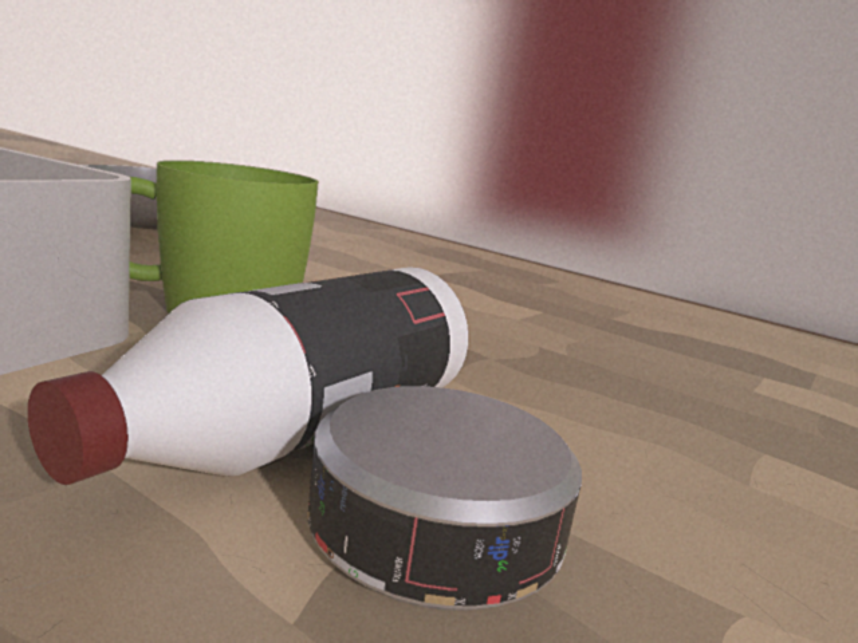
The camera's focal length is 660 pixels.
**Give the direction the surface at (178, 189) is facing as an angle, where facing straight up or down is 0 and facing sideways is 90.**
Approximately 89°

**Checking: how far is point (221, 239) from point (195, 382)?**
Approximately 17.5 cm

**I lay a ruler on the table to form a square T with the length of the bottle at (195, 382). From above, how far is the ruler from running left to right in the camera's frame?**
Approximately 32°

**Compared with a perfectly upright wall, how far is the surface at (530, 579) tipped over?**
Approximately 0°

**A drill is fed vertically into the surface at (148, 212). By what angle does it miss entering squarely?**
Approximately 50°

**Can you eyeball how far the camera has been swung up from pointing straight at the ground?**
Approximately 74°

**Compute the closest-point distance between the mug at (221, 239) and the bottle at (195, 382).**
Approximately 7.0 cm

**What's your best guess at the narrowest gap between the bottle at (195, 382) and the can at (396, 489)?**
Approximately 0.5 cm

